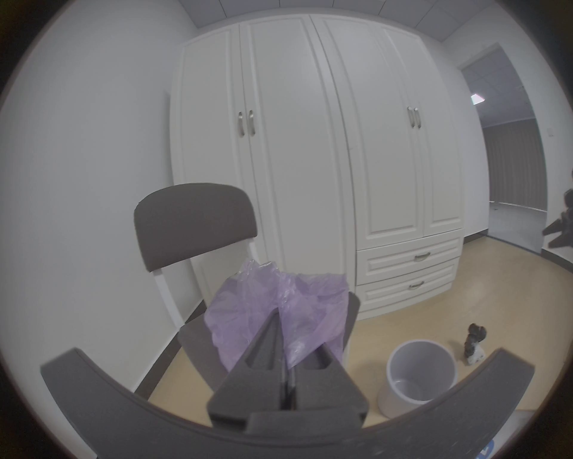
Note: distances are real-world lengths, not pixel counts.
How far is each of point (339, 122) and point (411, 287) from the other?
932mm

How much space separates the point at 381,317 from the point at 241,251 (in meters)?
0.858

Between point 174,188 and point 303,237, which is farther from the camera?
point 303,237

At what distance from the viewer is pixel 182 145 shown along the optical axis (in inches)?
22.65

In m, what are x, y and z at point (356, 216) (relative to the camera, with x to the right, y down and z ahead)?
(0.302, -0.061, 0.629)

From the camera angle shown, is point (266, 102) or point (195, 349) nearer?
point (195, 349)

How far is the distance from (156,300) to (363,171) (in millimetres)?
1178

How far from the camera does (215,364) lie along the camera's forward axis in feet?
0.726

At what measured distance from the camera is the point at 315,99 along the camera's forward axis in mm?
523

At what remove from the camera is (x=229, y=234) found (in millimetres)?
477

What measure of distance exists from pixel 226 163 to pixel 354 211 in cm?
57.7

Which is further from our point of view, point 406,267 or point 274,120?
point 406,267

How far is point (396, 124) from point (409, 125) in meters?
0.082

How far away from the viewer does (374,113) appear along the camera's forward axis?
52.4 centimetres

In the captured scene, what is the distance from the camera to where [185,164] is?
23.40 inches

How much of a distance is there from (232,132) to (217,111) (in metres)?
0.137

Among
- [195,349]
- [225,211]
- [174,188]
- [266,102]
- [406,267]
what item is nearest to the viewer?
[195,349]

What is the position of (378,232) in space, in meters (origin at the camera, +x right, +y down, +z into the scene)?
(0.420, 0.010, 0.643)

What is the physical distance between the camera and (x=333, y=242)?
0.656 m

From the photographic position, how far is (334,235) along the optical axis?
64.9 cm

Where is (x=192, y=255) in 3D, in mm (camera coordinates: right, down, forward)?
(-259, 68, 387)

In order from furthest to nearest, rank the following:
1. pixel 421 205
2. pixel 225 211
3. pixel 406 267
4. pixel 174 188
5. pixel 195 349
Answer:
pixel 406 267 → pixel 421 205 → pixel 225 211 → pixel 174 188 → pixel 195 349

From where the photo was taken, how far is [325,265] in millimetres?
680
